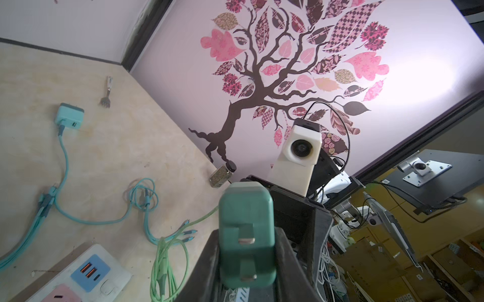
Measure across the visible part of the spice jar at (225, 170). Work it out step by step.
Actual size ≈ 11.9 cm
Opposite edges: (210, 185), (234, 163)
Apparent size = √((234 - 210)² + (185 - 163)²) = 33 px
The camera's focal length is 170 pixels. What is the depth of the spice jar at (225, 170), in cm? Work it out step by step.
Depth = focal length · actual size / apparent size = 170 · 11.9 / 33 = 61.3 cm
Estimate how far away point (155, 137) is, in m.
0.574
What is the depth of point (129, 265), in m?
0.306
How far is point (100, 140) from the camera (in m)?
0.419
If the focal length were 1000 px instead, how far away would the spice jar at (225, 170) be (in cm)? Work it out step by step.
Depth = focal length · actual size / apparent size = 1000 · 11.9 / 33 = 360.6 cm
